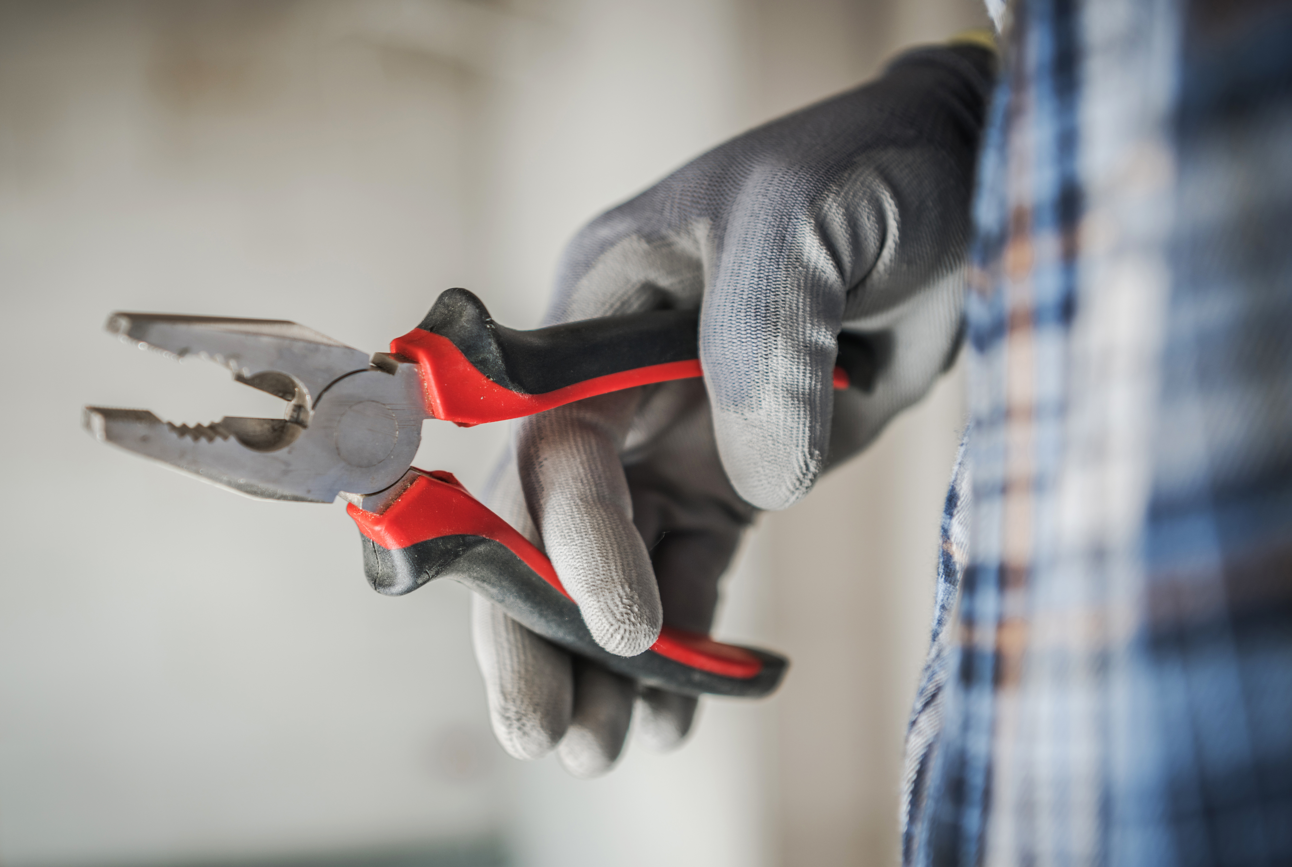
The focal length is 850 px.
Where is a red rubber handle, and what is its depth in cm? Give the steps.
Pixel: (553, 359)
Edge pixels: (394, 351), (863, 355)
Apparent span = √((863 − 394)² + (355 − 351)²) = 469 px
Actual span ≈ 10.9 cm
Depth = focal length × actual span ÷ apparent span = 850 × 10.9 ÷ 469 = 19.8 cm
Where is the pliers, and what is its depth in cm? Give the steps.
Pixel: (381, 445)
Edge pixels: (110, 328), (782, 658)
Apparent span = √((782 − 110)² + (658 − 328)²) = 749 px
Actual span ≈ 16.7 cm
Depth = focal length × actual span ÷ apparent span = 850 × 16.7 ÷ 749 = 19.0 cm
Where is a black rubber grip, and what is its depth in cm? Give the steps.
Pixel: (545, 610)
Edge pixels: (363, 540), (770, 691)
Apparent span = √((770 − 363)² + (691 − 540)²) = 434 px
Actual span ≈ 10.7 cm
Depth = focal length × actual span ÷ apparent span = 850 × 10.7 ÷ 434 = 21.0 cm
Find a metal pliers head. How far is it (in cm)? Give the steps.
Pixel: (314, 424)
Edge pixels: (87, 408), (420, 434)
Apparent span = √((420 − 87)² + (434 − 408)²) = 334 px
Actual span ≈ 6.8 cm
Depth = focal length × actual span ÷ apparent span = 850 × 6.8 ÷ 334 = 17.3 cm
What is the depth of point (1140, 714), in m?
0.12
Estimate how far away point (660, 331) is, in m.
0.22
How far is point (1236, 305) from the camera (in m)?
0.11
